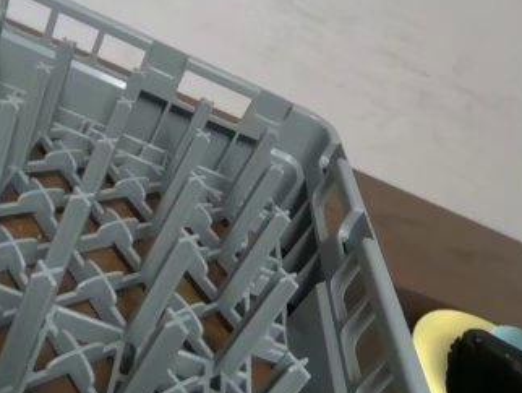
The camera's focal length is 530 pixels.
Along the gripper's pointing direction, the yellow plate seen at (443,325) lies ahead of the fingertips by 25.5 centimetres.
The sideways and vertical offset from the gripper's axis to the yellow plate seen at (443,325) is 19.9 centimetres right and 22.4 centimetres down.
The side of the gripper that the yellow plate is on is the right.
